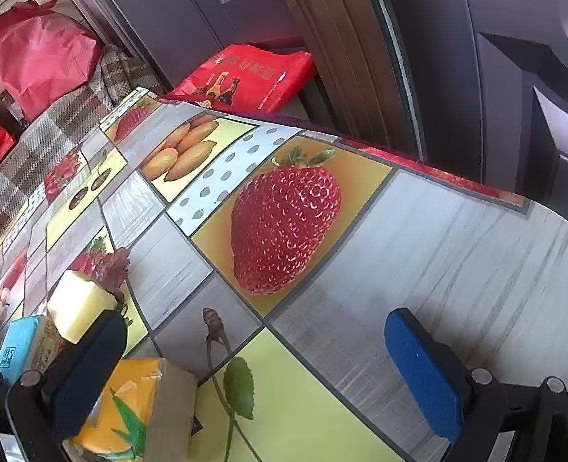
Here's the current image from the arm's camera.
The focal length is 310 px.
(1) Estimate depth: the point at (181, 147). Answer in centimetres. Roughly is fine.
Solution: 28 cm
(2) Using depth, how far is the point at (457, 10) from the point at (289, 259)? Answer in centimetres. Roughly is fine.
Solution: 34 cm
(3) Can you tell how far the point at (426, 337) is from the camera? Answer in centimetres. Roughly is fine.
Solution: 9 cm
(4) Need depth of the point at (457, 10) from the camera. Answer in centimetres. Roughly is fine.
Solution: 24 cm
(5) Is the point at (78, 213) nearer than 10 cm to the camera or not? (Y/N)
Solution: N
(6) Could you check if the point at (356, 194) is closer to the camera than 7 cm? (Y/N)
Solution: N
